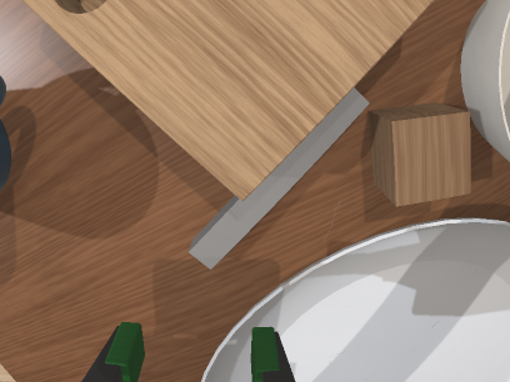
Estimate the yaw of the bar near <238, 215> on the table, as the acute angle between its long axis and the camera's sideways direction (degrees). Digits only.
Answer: 48
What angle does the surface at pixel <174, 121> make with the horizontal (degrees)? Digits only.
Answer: 0
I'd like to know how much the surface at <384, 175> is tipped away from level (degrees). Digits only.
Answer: 90
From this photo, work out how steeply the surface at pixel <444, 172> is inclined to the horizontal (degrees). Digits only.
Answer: 0
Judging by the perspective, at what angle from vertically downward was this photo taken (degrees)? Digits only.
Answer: 18
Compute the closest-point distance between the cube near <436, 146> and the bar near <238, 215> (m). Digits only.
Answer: 0.006
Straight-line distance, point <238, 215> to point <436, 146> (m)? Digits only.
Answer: 0.091
